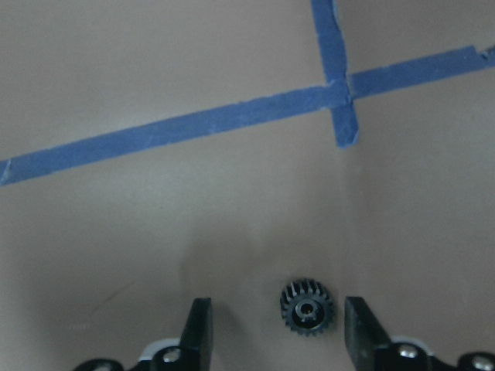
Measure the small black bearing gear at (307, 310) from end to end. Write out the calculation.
True span ≈ 2.4 cm
Edge pixels: (307, 278), (307, 335)
Apparent span = 335 - 278 = 57 px
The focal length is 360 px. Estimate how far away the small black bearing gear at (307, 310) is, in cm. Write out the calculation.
Distance = focal length * true span / apparent span = 360 * 2.4 / 57 = 15.2 cm
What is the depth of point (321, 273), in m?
0.155
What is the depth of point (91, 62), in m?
0.141
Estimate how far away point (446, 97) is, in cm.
14.3
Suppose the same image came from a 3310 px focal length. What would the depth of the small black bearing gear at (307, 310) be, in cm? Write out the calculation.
Distance = focal length * true span / apparent span = 3310 * 2.4 / 57 = 139.4 cm
